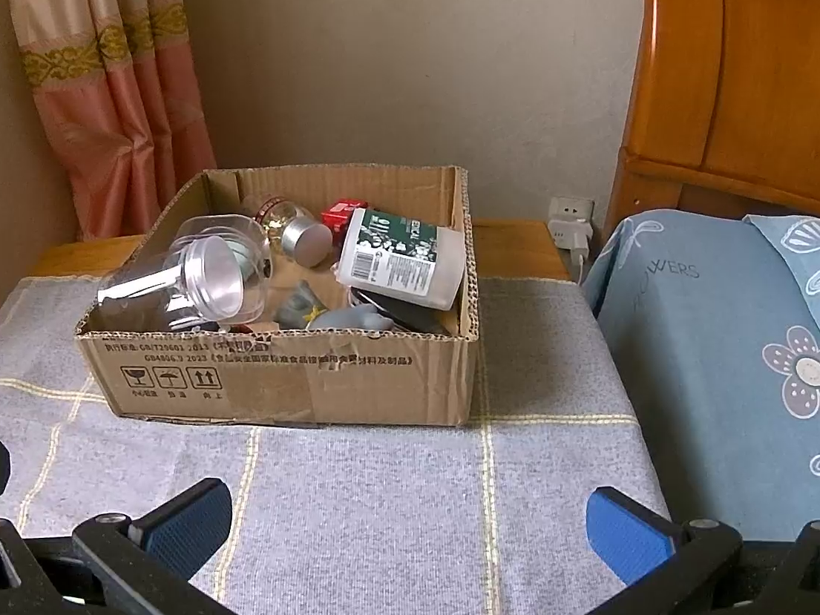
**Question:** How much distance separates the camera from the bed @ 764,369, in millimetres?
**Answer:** 534mm

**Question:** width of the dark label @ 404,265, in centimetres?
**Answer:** 5.4cm

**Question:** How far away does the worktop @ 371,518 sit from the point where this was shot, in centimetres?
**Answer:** 30.4cm

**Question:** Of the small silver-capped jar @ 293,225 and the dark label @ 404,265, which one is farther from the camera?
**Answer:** The small silver-capped jar

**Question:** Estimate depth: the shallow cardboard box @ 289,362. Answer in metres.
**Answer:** 0.307m

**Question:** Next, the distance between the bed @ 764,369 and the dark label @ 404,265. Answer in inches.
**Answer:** 17.5in

